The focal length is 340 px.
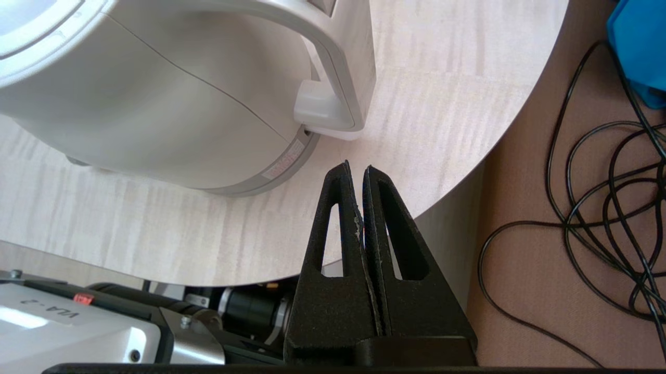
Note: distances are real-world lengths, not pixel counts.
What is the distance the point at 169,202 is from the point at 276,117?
6.08 inches

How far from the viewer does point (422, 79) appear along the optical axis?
0.828ft

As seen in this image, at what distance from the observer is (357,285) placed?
8.2 centimetres

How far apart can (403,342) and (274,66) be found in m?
0.14

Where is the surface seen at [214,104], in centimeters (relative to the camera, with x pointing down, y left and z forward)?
(-3.5, 5.0, 14.1)

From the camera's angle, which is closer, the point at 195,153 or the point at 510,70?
the point at 195,153

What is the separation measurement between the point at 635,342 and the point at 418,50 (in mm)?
514

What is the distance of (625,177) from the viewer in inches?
18.66

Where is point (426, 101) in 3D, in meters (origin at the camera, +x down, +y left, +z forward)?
(-0.065, -0.069, 0.250)

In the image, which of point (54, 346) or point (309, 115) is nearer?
point (309, 115)

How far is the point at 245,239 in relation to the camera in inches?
10.52

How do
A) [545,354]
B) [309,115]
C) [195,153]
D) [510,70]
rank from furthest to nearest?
[545,354] > [510,70] > [309,115] > [195,153]

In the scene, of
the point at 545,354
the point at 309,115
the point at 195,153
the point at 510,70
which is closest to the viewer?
the point at 195,153

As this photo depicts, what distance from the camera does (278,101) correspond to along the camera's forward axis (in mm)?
178

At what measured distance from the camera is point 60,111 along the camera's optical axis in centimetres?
11.2

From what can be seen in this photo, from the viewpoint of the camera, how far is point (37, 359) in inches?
9.03

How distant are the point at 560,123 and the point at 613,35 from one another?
0.13 m

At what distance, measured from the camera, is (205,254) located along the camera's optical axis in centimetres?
27.2

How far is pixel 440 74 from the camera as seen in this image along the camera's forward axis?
0.25 metres

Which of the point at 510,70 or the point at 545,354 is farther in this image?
the point at 545,354

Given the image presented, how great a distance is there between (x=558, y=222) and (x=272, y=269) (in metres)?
0.44

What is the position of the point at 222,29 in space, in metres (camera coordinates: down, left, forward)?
(-0.060, 0.042, 0.126)

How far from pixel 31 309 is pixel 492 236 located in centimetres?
53.5
